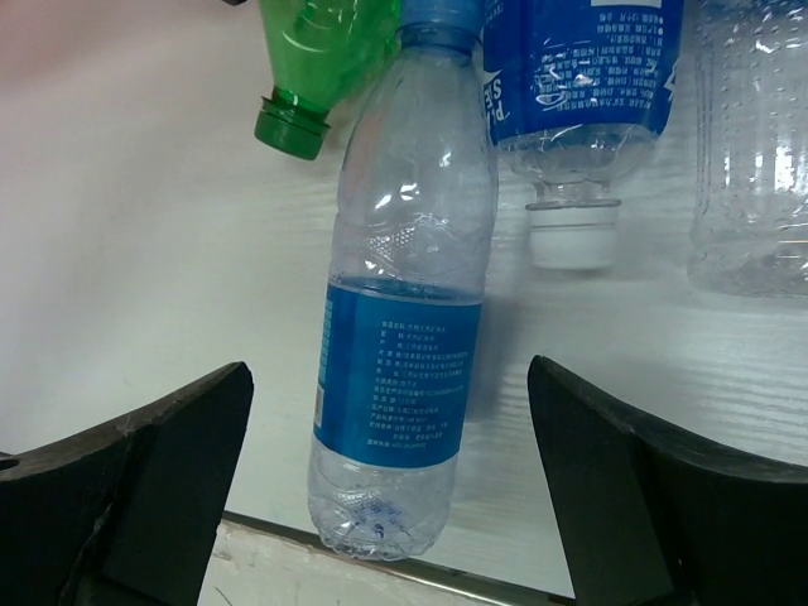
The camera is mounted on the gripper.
Along the tool axis, the blue-labelled bottle at (404, 328) sits beyond the tool tip by 2.7cm.
The lateral offset of the blue-labelled bottle at (404, 328) from the gripper fingertips is 0.5cm to the right.
